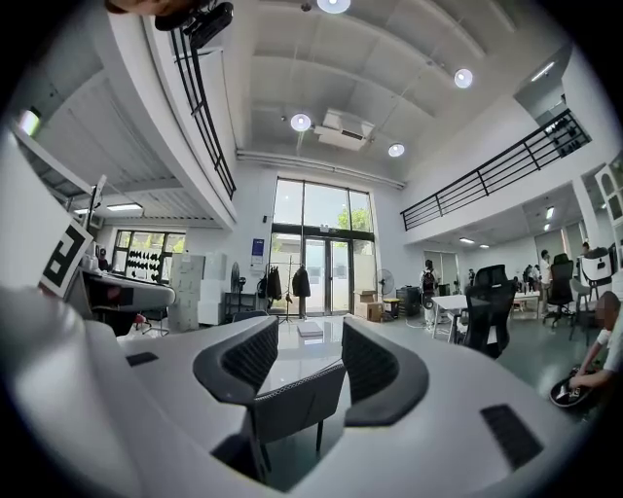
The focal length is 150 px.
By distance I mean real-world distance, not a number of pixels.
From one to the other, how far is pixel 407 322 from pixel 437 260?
4.277 m

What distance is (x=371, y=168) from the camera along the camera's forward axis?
17.233 ft

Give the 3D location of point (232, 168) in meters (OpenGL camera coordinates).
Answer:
(-2.362, 2.340, -3.788)

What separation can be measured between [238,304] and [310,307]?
2.046 m

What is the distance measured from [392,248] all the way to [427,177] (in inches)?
113.28

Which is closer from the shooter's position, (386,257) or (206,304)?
(206,304)

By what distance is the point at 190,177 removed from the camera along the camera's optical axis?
1551mm

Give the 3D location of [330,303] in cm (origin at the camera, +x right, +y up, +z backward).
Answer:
(58.5, -173.5, -426.0)

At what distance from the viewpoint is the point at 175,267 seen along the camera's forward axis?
111.21 inches

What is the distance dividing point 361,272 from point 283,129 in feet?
17.989

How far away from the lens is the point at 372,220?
17.098 feet

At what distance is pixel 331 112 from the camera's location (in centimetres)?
310.9

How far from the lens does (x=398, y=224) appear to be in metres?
5.230

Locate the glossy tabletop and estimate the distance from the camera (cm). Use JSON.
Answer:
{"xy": [304, 358], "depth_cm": 63.0}

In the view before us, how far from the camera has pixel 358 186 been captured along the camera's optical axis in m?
5.217

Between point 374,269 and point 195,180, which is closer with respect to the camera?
point 195,180

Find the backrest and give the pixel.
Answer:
(298,403)

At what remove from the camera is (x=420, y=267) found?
509.3cm

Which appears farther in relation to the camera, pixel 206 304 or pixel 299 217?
pixel 299 217
